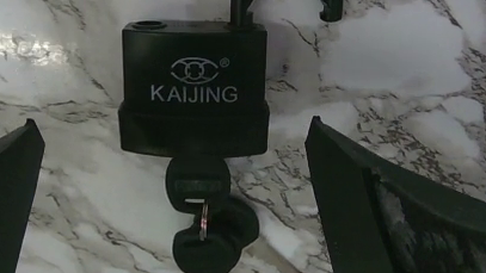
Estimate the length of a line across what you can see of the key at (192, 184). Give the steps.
Real span ~ 2.6 cm
Edge pixels: (165, 184), (229, 184)
Span in pixels = 229 - 165 = 64 px
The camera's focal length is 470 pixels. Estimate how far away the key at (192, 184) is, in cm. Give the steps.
Depth = focal length * real span / span in pixels = 470 * 2.6 / 64 = 19.1 cm
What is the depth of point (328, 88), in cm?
19.2
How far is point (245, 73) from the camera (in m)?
0.17
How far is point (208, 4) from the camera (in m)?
0.18
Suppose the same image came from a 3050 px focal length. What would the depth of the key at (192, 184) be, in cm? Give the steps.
Depth = focal length * real span / span in pixels = 3050 * 2.6 / 64 = 123.9 cm
